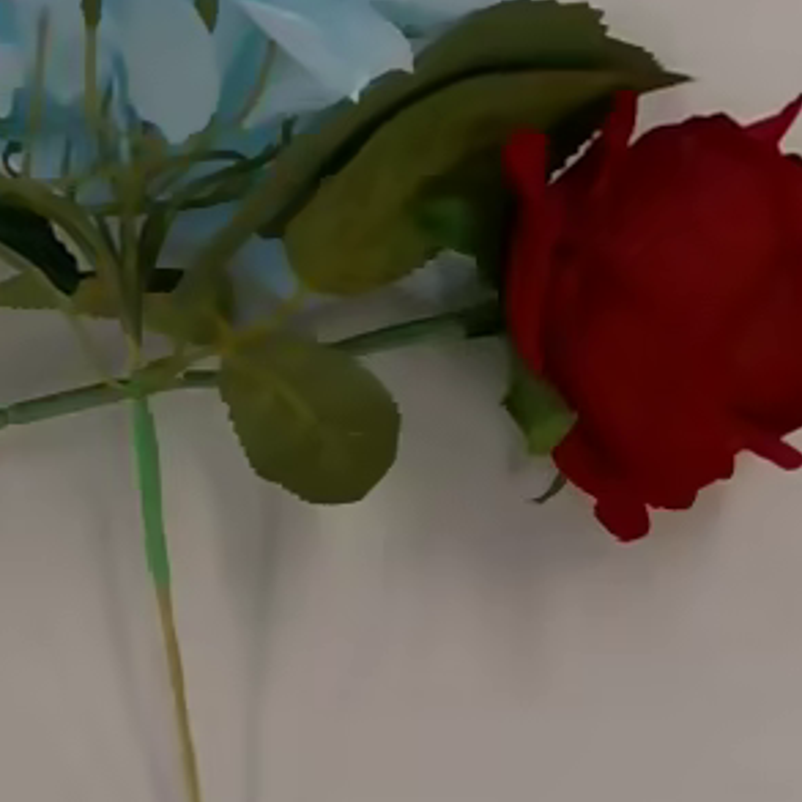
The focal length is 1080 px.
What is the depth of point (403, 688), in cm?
24.5
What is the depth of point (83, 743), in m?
0.251
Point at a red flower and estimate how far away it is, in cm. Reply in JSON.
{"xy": [677, 305], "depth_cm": 19.0}
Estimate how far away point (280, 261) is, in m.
0.236
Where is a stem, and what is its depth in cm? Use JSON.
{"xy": [143, 428], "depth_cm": 26.1}
